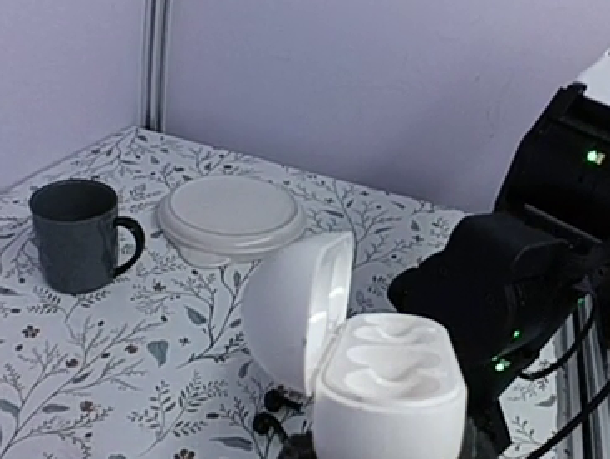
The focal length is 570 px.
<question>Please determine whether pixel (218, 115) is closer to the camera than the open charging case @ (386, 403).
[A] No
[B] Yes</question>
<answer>A</answer>
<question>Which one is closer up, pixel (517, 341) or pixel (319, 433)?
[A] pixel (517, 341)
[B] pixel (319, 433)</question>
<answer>B</answer>
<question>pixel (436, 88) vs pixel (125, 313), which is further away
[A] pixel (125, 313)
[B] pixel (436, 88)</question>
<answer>B</answer>
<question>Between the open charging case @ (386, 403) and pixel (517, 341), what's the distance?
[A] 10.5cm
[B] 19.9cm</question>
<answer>B</answer>
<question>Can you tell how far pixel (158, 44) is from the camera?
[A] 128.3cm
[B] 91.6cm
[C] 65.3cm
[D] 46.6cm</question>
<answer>B</answer>
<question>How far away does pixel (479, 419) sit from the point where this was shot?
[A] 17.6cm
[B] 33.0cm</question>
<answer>B</answer>
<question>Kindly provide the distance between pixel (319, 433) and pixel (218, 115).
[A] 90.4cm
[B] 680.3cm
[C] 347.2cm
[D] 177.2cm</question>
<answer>A</answer>
